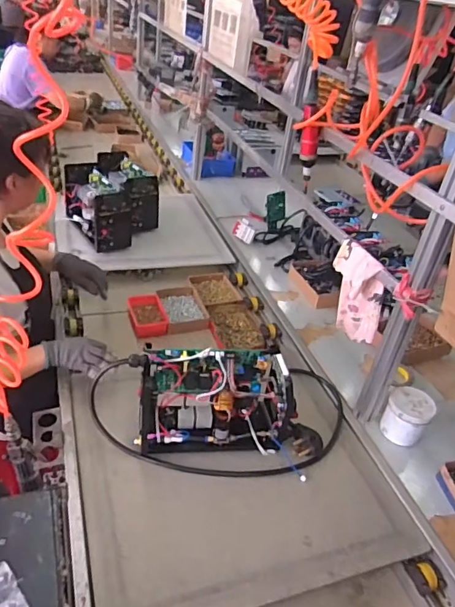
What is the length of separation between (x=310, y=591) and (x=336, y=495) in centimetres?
17.6

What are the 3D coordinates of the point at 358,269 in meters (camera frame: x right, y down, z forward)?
(0.289, -0.075, 1.067)

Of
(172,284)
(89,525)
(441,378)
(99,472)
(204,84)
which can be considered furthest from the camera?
(204,84)

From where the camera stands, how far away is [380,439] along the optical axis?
108.5cm

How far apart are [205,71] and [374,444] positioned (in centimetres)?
166.8

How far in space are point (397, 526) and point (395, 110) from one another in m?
1.28

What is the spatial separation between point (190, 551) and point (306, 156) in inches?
35.93

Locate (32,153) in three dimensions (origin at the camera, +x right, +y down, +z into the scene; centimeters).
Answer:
(-39.4, -30.4, 97.9)

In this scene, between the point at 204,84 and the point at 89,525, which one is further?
the point at 204,84

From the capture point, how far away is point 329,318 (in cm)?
143.8

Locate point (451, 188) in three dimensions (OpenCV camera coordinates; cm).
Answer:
(37.8, -19.4, 81.7)

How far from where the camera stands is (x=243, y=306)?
153.9 centimetres

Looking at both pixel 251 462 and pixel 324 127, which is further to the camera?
pixel 324 127

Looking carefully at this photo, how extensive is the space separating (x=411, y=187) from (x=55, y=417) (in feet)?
2.77

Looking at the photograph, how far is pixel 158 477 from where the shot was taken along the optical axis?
95.0 centimetres

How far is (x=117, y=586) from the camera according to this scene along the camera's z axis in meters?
0.77

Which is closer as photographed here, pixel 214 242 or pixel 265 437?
pixel 265 437

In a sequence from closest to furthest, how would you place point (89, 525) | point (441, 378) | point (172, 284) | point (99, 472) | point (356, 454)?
point (89, 525) < point (99, 472) < point (356, 454) < point (441, 378) < point (172, 284)

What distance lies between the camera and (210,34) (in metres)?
1.85

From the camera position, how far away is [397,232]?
169.2cm

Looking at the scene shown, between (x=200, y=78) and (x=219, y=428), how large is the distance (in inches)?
63.89

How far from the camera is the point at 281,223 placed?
191.8 centimetres

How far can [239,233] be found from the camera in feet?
5.96
